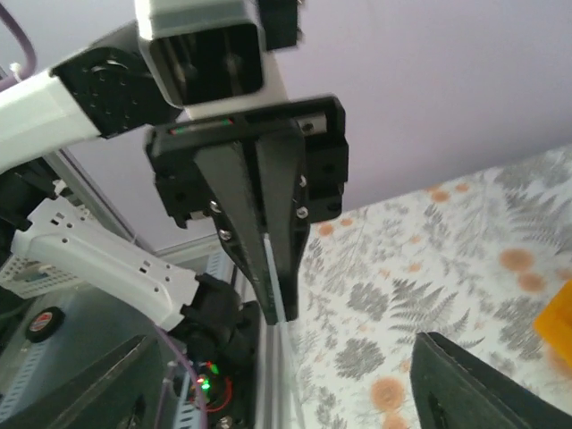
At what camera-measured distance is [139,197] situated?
75.1 centimetres

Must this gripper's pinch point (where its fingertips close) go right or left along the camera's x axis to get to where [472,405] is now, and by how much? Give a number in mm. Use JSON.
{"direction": "right", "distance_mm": 28}

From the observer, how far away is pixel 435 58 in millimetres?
589

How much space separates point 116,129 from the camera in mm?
274

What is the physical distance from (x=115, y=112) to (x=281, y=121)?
145 mm

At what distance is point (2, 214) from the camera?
36.8 centimetres

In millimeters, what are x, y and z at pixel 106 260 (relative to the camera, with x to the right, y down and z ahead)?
(-196, 50, 416)

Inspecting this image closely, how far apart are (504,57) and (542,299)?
36.8 centimetres

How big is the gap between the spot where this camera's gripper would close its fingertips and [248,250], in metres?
0.063

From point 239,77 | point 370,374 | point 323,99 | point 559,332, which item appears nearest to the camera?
point 239,77

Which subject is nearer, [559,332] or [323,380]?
[559,332]

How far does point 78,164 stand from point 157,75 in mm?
651

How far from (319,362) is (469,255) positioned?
26.0 cm

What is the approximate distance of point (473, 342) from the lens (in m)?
0.451

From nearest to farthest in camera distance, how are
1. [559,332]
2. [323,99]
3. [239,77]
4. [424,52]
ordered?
[239,77]
[323,99]
[559,332]
[424,52]

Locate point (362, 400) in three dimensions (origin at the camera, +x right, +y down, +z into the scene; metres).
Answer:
(0.090, 0.219, 0.448)

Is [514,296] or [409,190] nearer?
[514,296]

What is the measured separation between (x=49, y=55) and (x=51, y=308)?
0.506 metres

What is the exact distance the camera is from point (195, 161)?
0.171 m

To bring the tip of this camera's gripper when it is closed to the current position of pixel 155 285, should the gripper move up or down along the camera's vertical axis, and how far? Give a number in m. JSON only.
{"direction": "down", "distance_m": 0.046}

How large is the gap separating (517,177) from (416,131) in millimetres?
176

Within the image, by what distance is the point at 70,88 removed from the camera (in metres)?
0.261

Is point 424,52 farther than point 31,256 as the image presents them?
Yes

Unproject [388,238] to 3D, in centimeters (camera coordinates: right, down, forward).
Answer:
(16.7, 3.9, 62.9)

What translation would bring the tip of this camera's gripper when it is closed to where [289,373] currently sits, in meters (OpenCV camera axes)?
(0.003, 0.178, 0.416)

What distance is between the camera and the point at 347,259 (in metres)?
0.627

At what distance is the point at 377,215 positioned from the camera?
26.71 inches
